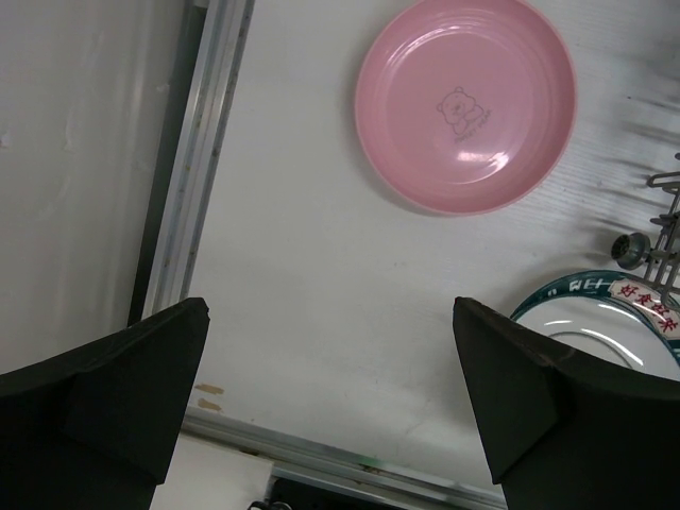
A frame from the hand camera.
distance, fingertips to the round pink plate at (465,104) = 12.5 inches.
